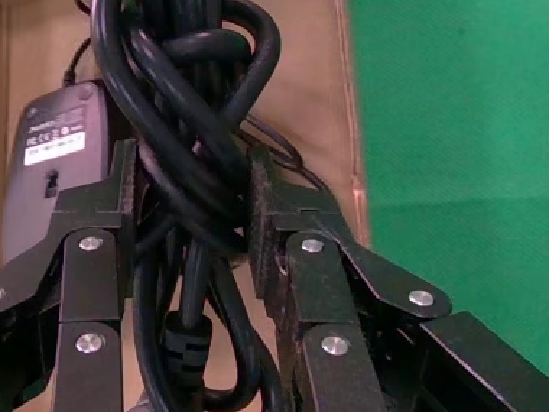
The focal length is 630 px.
Let me check the distance from pixel (288, 146) to pixel (477, 233). Answer in meters. Just the number. -> 0.073
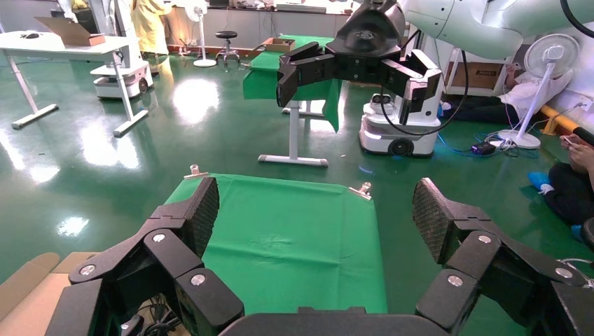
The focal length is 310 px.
Let me check the distance from pixel (232, 266) to pixel (143, 195). Answer in meters. Just the number. -> 1.589
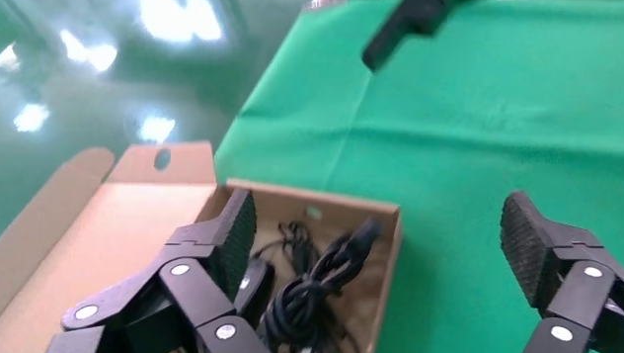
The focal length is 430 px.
Let me check the distance from pixel (545, 145) to pixel (69, 195). Answer in meters. Just the number. -> 0.533
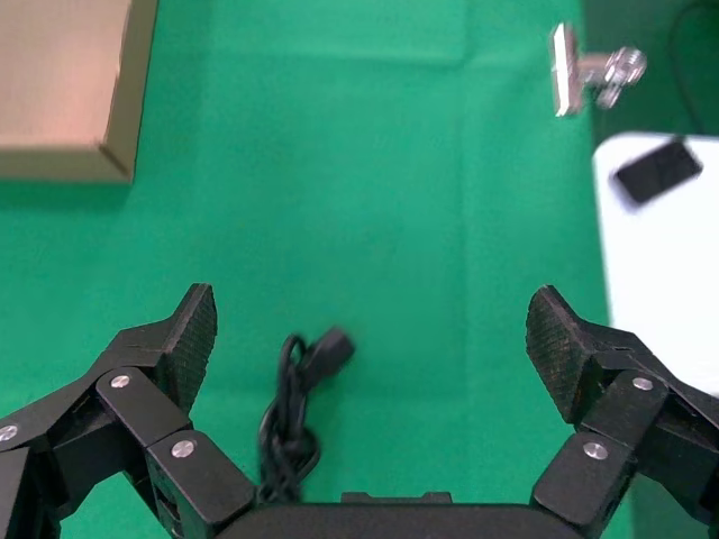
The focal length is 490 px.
Let me check the distance from pixel (285, 37) to pixel (43, 131). Answer in meters. Just the number. -> 0.196
